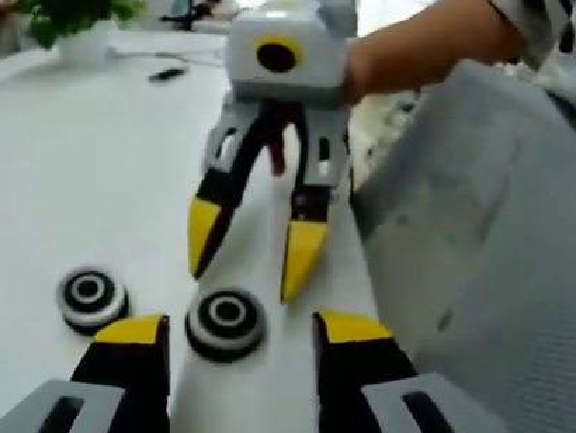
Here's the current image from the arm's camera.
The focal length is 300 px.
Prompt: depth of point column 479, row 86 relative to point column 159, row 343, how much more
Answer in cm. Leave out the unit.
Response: 11.7

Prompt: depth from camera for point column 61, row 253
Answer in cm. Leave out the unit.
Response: 16.5

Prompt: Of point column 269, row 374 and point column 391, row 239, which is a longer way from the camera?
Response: point column 391, row 239

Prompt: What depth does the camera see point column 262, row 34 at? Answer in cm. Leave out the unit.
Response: 14.2

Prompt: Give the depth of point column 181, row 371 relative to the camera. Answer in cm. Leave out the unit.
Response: 13.6

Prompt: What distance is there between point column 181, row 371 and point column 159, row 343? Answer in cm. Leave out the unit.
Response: 6.7

